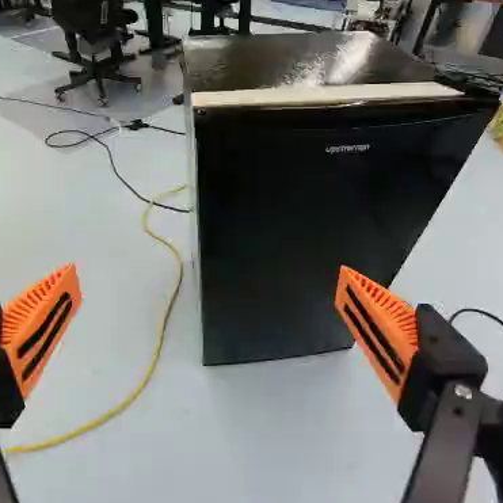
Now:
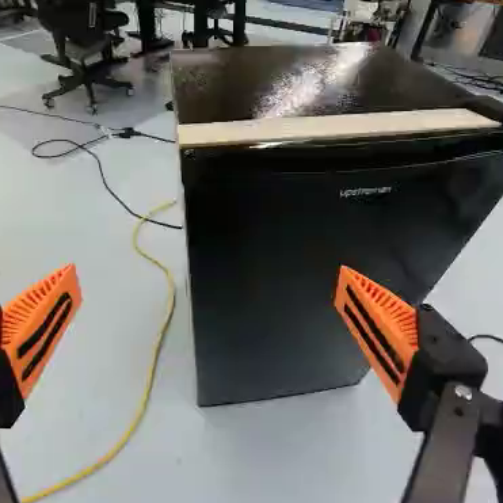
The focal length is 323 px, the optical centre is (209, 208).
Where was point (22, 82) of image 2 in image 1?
[34, 77]
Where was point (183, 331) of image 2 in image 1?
[191, 300]
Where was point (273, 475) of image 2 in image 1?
[271, 424]
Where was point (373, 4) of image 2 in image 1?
[375, 3]
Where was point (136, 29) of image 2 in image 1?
[144, 27]
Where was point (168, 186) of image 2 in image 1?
[176, 173]
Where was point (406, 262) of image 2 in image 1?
[387, 220]
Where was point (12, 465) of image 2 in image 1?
[34, 413]
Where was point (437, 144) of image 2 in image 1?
[407, 109]
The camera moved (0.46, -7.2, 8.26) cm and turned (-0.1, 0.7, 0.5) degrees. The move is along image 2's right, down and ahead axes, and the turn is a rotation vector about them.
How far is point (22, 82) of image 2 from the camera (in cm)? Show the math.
Match in image 1: (34, 77)
Lens distortion: small
With the camera's turn undone = (34, 77) rotated by (0.1, -0.7, -0.5) degrees = (28, 77)
Shift in x = 28 - 22 = 6 px, too small to triangulate
Depth by eye ≈ 265.0 cm
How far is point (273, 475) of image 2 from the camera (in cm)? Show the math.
Match in image 1: (271, 424)
Lens distortion: small
With the camera's turn undone = (271, 424) rotated by (0.1, -0.7, -0.5) degrees = (269, 422)
Shift in y = 422 - 475 = -53 px
Pixels from centre = 422 - 208 = 214 px
Depth = (focal length * move down - pixels from centre * move ahead) / shift = (323 * (-7.2) - 214 * 8.26) / (-53) = (-2325.6 - 1767.64) / (-53) = -4093.24 / (-53) = 77.2 cm
